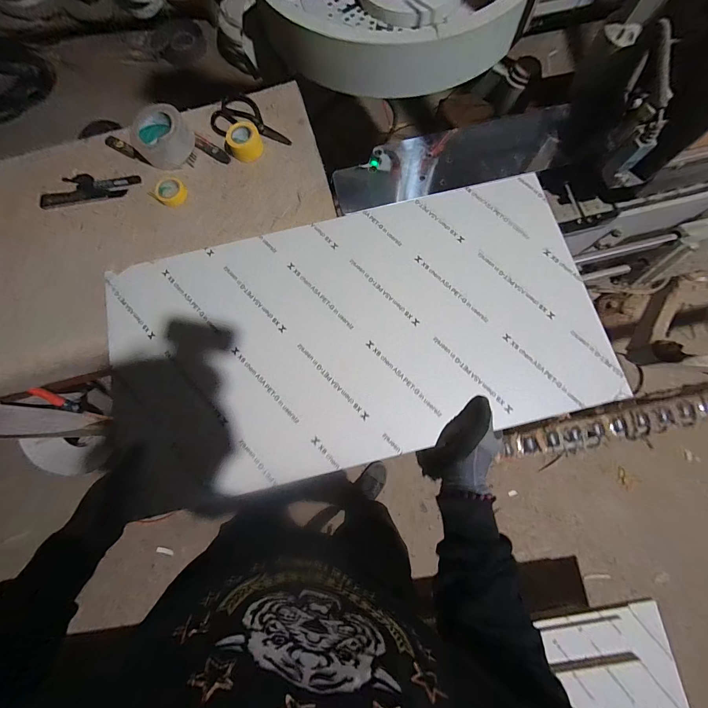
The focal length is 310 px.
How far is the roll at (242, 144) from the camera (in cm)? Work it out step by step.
Edge pixels: (244, 120), (244, 162)
Actual size ≈ 8.8 cm
Size in the image = 162 − 120 = 42 px
Distance from the camera = focal length × actual size ÷ size in the image = 310 × 8.8 ÷ 42 = 65.0 cm
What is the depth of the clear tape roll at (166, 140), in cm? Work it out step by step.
Edge pixels: (162, 103), (162, 170)
Actual size ≈ 13.9 cm
Size in the image = 170 − 103 = 67 px
Distance from the camera = focal length × actual size ÷ size in the image = 310 × 13.9 ÷ 67 = 64.3 cm
